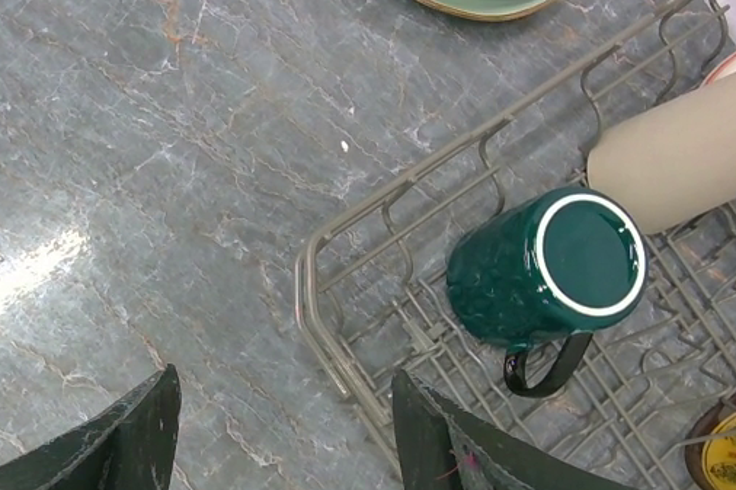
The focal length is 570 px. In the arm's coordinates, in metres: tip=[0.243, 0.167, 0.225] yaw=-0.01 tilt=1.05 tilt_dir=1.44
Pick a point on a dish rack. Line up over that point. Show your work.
Dish rack: at (374, 316)
Spot straight below the gripper: (221, 398)
Gap right in the image ≈ 0.100 m
Gap up in the image ≈ 0.054 m
Image right, in the arm's axes = (cos(yaw), sin(yaw)) = (cos(-0.01), sin(-0.01)) = (1.000, -0.010)
Image up, in the arm's axes = (-sin(yaw), cos(yaw)) = (0.010, 1.000)
Move = gap right × image right + gap up × image up = 0.100 × (1.000, -0.010) + 0.054 × (0.010, 1.000) = (0.101, 0.053) m
Target = tip + move = (0.243, 0.167) + (0.101, 0.053) = (0.344, 0.220) m
Length of the move = √(0.101² + 0.053²) = 0.114 m
Lined up before moving (within 0.02 m)? 0.114 ≥ 0.02, so no
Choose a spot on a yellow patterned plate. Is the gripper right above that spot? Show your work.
Yellow patterned plate: at (723, 464)
Spot straight below the gripper: (221, 398)
Gap right in the image ≈ 0.340 m
Gap up in the image ≈ -0.048 m
Image right, in the arm's axes = (cos(yaw), sin(yaw)) = (cos(-0.01), sin(-0.01)) = (1.000, -0.010)
Image up, in the arm's axes = (-sin(yaw), cos(yaw)) = (0.010, 1.000)
Move = gap right × image right + gap up × image up = 0.340 × (1.000, -0.010) + (-0.048) × (0.010, 1.000) = (0.340, -0.051) m
Target = tip + move = (0.243, 0.167) + (0.340, -0.051) = (0.583, 0.116) m
Length of the move = √(0.340² + (-0.051)²) = 0.344 m
Lined up (within 0.02 m)? 0.344 ≥ 0.02, so no
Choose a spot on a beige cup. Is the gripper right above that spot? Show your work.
Beige cup: at (681, 159)
Spot straight below the gripper: (221, 398)
Gap right in the image ≈ 0.268 m
Gap up in the image ≈ 0.140 m
Image right, in the arm's axes = (cos(yaw), sin(yaw)) = (cos(-0.01), sin(-0.01)) = (1.000, -0.010)
Image up, in the arm's axes = (-sin(yaw), cos(yaw)) = (0.010, 1.000)
Move = gap right × image right + gap up × image up = 0.268 × (1.000, -0.010) + 0.140 × (0.010, 1.000) = (0.269, 0.137) m
Target = tip + move = (0.243, 0.167) + (0.269, 0.137) = (0.512, 0.304) m
Length of the move = √(0.269² + 0.137²) = 0.302 m
Lined up (within 0.02 m)? 0.302 ≥ 0.02, so no
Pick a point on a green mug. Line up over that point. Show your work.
Green mug: at (554, 269)
Spot straight below the gripper: (221, 398)
Gap right in the image ≈ 0.169 m
Gap up in the image ≈ 0.066 m
Image right, in the arm's axes = (cos(yaw), sin(yaw)) = (cos(-0.01), sin(-0.01)) = (1.000, -0.010)
Image up, in the arm's axes = (-sin(yaw), cos(yaw)) = (0.010, 1.000)
Move = gap right × image right + gap up × image up = 0.169 × (1.000, -0.010) + 0.066 × (0.010, 1.000) = (0.170, 0.064) m
Target = tip + move = (0.243, 0.167) + (0.170, 0.064) = (0.413, 0.231) m
Length of the move = √(0.170² + 0.064²) = 0.182 m
Lined up before moving (within 0.02 m)? 0.182 ≥ 0.02, so no
